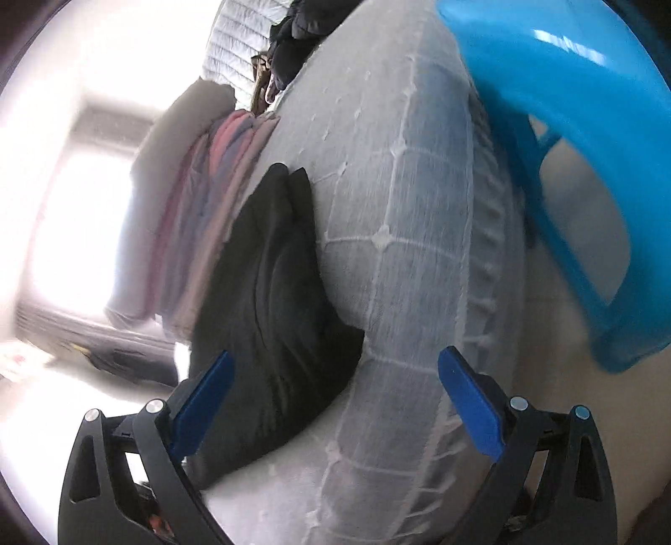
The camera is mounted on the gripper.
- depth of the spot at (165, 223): 71.4 centimeters
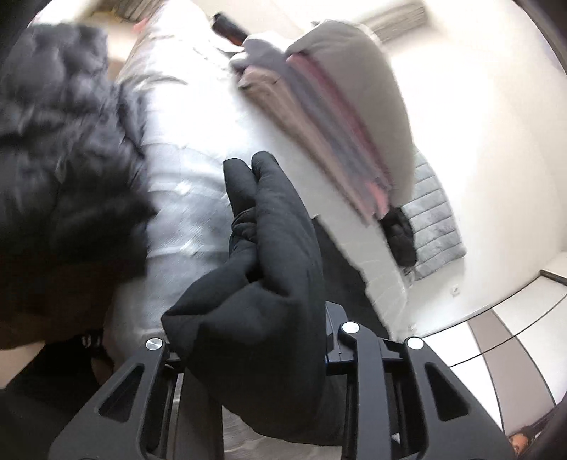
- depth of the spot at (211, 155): 28.7 centimeters
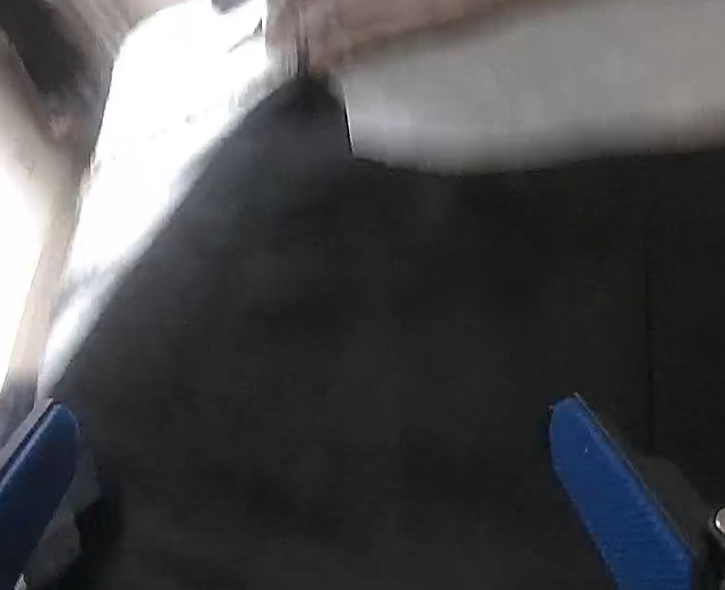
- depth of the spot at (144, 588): 15.3 centimeters
